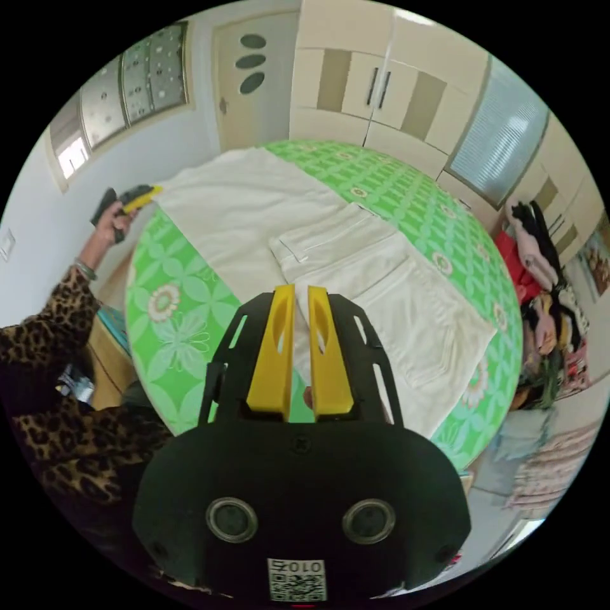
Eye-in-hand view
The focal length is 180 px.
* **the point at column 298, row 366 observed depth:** 8 inches
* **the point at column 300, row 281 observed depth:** 10 inches
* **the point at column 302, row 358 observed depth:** 8 inches
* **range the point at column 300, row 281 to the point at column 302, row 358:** 4 inches
